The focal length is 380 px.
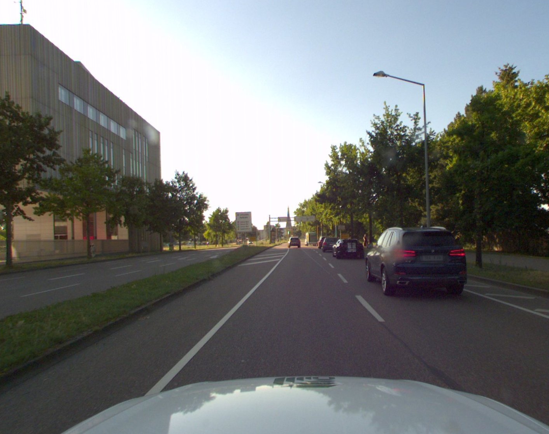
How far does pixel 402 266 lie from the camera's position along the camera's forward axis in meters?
8.27

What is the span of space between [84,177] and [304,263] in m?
22.8

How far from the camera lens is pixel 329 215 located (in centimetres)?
5295

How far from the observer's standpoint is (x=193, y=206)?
6565 cm

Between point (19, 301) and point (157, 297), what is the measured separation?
448cm

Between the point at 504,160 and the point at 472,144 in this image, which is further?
the point at 472,144

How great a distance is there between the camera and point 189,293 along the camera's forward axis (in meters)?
10.4

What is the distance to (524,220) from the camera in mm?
20682

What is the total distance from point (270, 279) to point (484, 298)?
735cm

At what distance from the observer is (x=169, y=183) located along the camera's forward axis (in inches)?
2532

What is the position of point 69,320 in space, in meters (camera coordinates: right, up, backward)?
(-3.24, -1.65, -6.19)

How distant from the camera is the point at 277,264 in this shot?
69.6ft

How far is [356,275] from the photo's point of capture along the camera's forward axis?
1418 centimetres

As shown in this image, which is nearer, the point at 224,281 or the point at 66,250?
the point at 224,281

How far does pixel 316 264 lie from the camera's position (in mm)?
20564

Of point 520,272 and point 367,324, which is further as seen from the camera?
point 520,272

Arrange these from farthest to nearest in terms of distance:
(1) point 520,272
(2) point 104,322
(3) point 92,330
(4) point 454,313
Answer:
(1) point 520,272 → (4) point 454,313 → (2) point 104,322 → (3) point 92,330

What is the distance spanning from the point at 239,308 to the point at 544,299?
684 centimetres

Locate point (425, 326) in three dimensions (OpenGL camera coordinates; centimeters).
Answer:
(252, -180, -604)

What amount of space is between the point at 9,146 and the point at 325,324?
25.3 meters

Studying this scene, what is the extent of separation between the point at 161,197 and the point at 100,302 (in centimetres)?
4927

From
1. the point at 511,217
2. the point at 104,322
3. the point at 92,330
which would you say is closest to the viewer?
the point at 92,330

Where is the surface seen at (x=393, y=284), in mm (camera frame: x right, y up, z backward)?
(2816, -1567, -8641)
